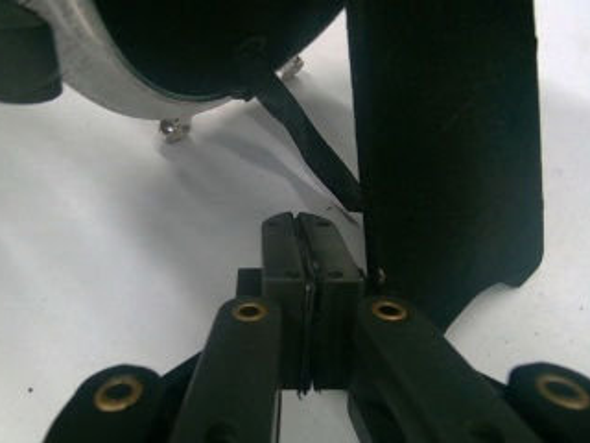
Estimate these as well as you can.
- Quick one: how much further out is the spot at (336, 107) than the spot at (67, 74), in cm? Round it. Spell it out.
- Nine centimetres
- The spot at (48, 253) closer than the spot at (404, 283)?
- No
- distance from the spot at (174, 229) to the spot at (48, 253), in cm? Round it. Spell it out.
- Four centimetres
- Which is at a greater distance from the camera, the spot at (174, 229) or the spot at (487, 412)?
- The spot at (174, 229)
